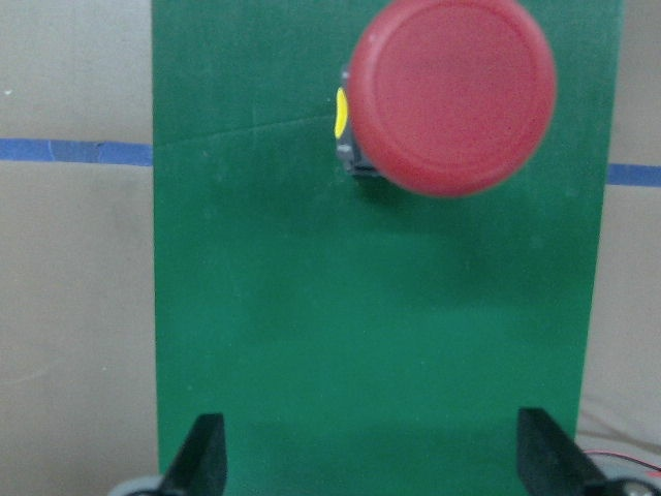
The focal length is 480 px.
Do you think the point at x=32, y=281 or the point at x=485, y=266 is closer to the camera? the point at x=485, y=266
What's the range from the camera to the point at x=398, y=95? 4.1 inches
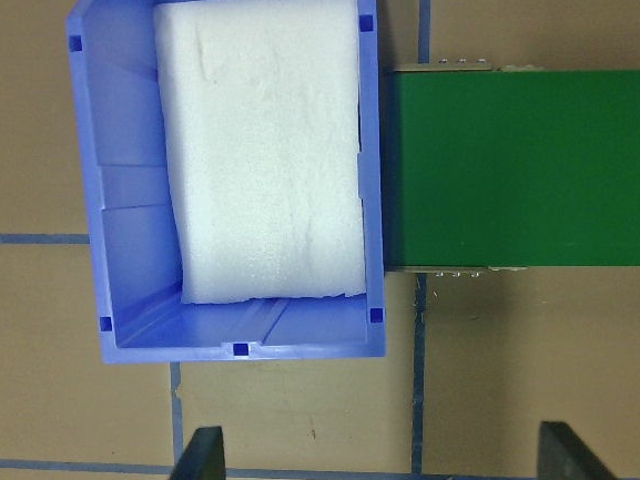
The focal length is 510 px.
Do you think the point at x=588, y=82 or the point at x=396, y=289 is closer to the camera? the point at x=588, y=82
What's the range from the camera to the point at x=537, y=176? 15.5 inches
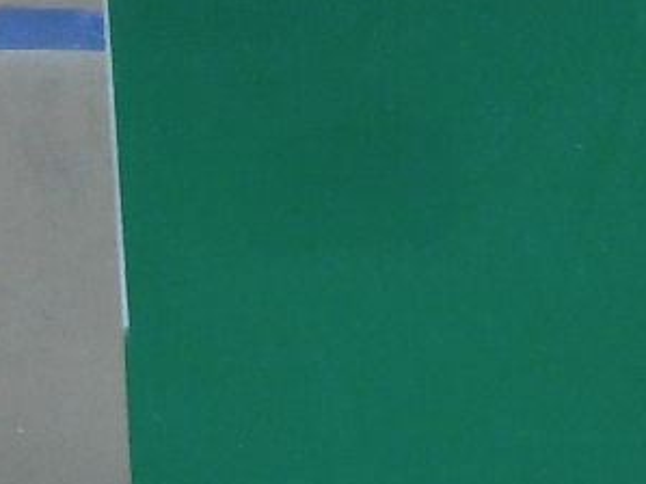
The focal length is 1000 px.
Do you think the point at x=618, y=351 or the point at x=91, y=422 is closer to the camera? the point at x=618, y=351
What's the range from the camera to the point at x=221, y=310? 7.6 inches
